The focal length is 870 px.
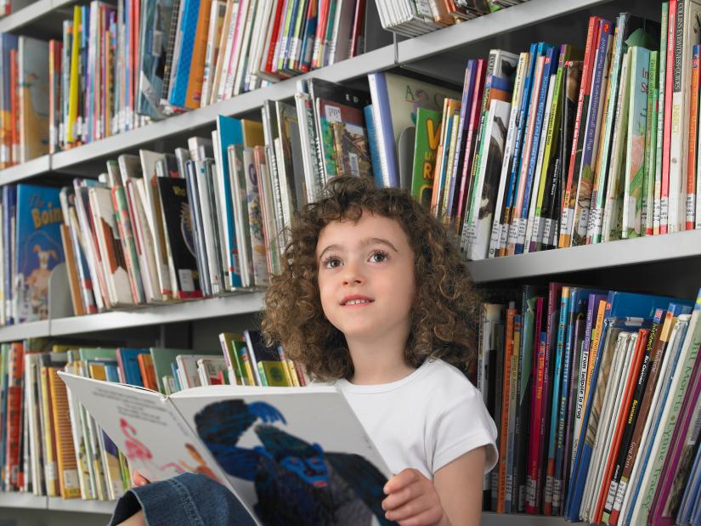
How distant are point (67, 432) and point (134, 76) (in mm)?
776

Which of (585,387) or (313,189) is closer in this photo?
(585,387)

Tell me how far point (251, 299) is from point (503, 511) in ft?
1.84

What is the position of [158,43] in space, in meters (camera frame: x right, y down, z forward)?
(-0.37, -0.43, 1.69)

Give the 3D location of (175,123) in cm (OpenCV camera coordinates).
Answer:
(-34, -27, 168)

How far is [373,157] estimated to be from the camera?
1.38 meters

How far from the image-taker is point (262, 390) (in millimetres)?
861

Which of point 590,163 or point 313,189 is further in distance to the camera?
point 313,189

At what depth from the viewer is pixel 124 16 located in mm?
1845

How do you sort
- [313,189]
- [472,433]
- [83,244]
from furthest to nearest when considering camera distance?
[83,244] → [313,189] → [472,433]

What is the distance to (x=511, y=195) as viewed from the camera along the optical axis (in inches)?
46.9

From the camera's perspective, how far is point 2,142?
2129 millimetres

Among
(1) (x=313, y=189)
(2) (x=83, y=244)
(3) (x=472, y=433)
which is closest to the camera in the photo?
(3) (x=472, y=433)

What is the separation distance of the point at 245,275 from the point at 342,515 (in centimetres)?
66

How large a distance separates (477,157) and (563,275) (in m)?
0.23

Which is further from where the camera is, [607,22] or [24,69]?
[24,69]

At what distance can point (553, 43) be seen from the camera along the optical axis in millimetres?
1309

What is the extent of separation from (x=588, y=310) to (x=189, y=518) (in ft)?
1.85

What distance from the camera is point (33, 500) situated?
1.95 metres

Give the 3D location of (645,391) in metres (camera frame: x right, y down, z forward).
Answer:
(0.34, 0.15, 1.02)

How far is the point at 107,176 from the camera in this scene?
72.7 inches

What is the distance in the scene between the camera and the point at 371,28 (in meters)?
1.41

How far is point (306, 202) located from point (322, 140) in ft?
0.34
